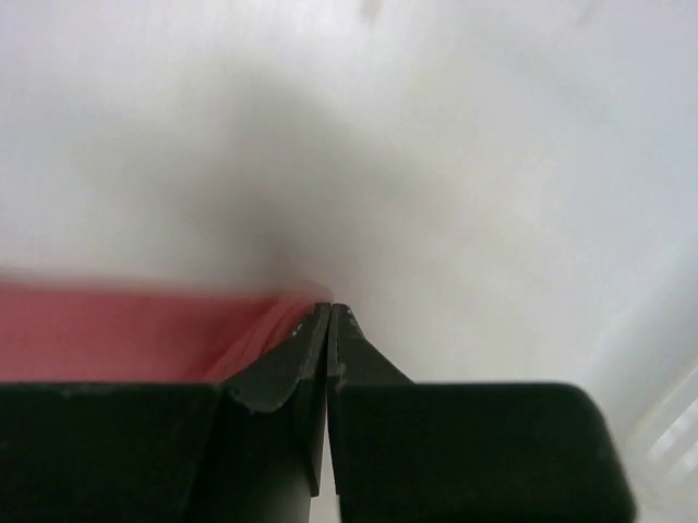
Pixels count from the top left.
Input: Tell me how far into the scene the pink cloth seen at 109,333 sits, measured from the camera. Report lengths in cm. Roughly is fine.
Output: 15 centimeters
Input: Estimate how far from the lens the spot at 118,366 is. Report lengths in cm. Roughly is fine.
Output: 15 centimeters
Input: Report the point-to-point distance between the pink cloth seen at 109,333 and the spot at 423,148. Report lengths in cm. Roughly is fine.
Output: 12 centimeters
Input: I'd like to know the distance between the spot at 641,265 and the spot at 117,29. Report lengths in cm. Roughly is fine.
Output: 19 centimeters
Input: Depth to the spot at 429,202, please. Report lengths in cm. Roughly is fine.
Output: 14 centimeters
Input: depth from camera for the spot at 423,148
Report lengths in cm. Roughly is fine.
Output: 13 centimeters
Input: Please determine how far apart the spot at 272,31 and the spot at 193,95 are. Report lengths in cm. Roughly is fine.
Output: 3 centimeters
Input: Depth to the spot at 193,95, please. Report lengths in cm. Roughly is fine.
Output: 12 centimeters
